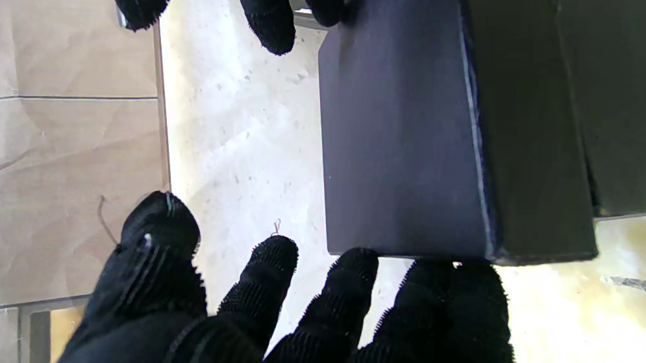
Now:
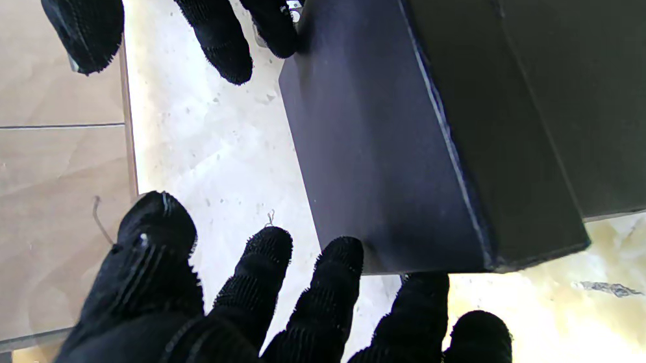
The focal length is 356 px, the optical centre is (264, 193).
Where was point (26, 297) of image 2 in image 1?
[64, 261]
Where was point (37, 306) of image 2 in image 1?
[74, 271]
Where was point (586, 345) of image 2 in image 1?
[610, 339]
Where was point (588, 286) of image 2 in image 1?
[618, 282]
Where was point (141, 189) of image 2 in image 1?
[172, 163]
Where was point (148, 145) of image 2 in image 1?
[179, 120]
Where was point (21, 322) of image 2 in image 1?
[59, 284]
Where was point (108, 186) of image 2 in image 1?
[140, 159]
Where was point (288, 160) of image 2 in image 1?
[316, 142]
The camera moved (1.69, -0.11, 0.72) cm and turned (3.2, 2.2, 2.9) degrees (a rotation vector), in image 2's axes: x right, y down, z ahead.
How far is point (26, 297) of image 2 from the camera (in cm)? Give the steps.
Same point in image 1: (64, 261)
Lens distortion: small
With the camera's turn undone = (64, 261) rotated by (-3.2, -2.2, -2.9) degrees = (47, 294)
Shift in x = 47 - 26 = 21 px
Pixels from centre = 47 - 264 = -217 px
Depth = (focal length * move right - pixels from centre * move ahead) / shift = (356 * 1.69 - (-217) * 0.72) / 21 = (601.64 - (-156.24)) / 21 = 757.88 / 21 = 36.1 cm
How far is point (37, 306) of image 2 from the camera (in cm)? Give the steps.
Same point in image 1: (74, 271)
Lens distortion: small
With the camera's turn undone = (74, 271) rotated by (-3.2, -2.2, -2.9) degrees = (58, 304)
Shift in x = 58 - 37 = 21 px
Pixels from centre = 58 - 264 = -206 px
Depth = (focal length * move right - pixels from centre * move ahead) / shift = (356 * 1.69 - (-206) * 0.72) / 21 = (601.64 - (-148.32)) / 21 = 749.96 / 21 = 35.7 cm
